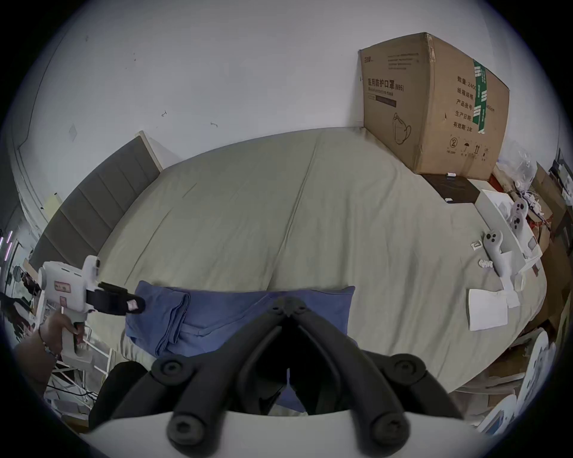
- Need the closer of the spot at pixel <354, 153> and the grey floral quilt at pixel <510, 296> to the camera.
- The camera can't see the grey floral quilt from here.
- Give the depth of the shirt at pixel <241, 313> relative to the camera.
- Estimated at 26 cm.
